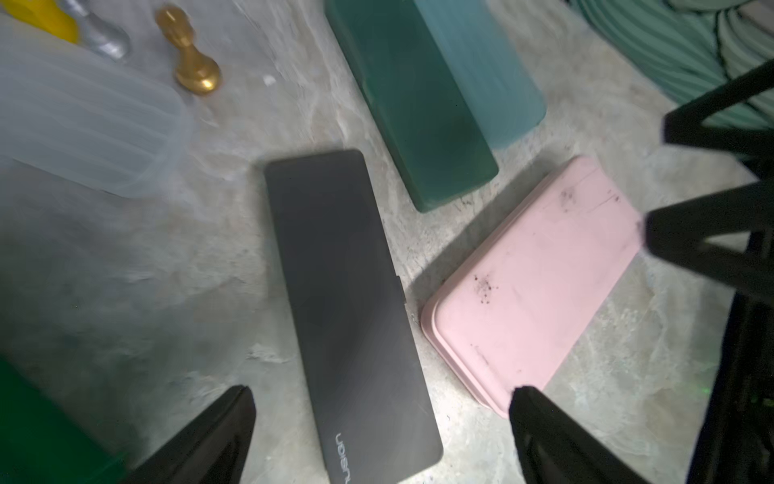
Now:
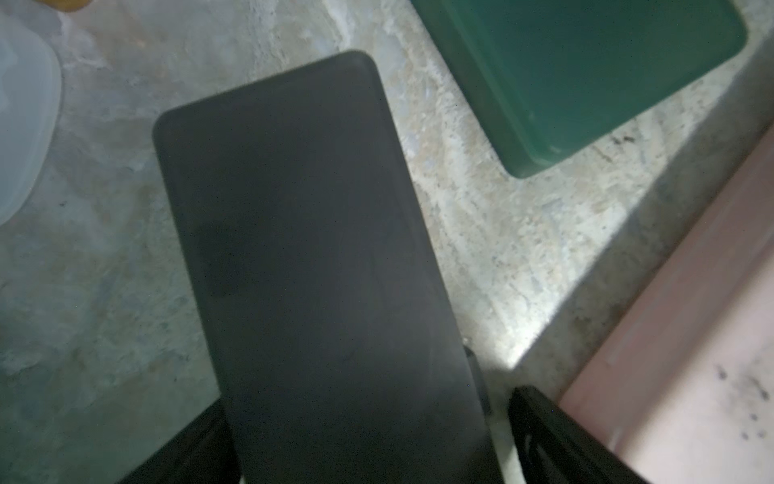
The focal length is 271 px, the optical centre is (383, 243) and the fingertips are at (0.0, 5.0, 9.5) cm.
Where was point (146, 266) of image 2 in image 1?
[226, 231]
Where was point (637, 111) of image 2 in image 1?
[468, 191]
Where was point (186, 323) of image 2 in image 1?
[246, 263]
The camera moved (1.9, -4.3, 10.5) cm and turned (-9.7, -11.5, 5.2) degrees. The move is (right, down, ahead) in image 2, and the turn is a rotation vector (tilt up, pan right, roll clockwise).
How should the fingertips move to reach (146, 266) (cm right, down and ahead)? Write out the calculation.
In image 1: (226, 231)
Lens distortion: small
Without the rotation = (226, 231) rotated by (9.7, 11.5, -5.2) degrees = (288, 198)
Parallax in x = 288 - 146 = 142 px
Pixels from centre = 288 - 383 = -95 px
Depth = (focal length * move right - pixels from centre * move ahead) / parallax = (271 * 1.9 - (-95) * 10.5) / 142 = (514.9 - (-997.5)) / 142 = 1512.4 / 142 = 10.7 cm
Right of the camera = (x - centre x) * depth / focal length = (146 - 383) * 10.7 / 271 = -9.4 cm
Down from the camera = (y - centre y) * depth / focal length = (266 - 243) * 10.7 / 271 = 0.9 cm
From the fingertips = (right, down, depth) - fingertips = (-9.4, 0.9, 10.7) - (0.0, 5.0, 9.5) = (-9.4, -4.1, 1.2) cm
Between the fingers? no
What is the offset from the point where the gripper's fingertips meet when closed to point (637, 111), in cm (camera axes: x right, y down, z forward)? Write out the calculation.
In image 1: (468, 191)
Lens distortion: small
Without the rotation = (468, 191) rotated by (9.7, 11.5, -5.2) degrees = (531, 122)
Parallax in x = 531 - 637 = -106 px
Pixels from centre = 531 - 383 = 148 px
Depth = (focal length * move right - pixels from centre * move ahead) / parallax = (271 * 1.9 - 148 * 10.5) / (-106) = (514.9 - 1554) / (-106) = -1039.1 / (-106) = 9.8 cm
Right of the camera: about 9.2 cm
Down from the camera: about -4.5 cm
From the fingertips = (right, down, depth) - fingertips = (9.2, -4.5, 9.8) - (0.0, 5.0, 9.5) = (9.2, -9.5, 0.3) cm
Between the fingers? no
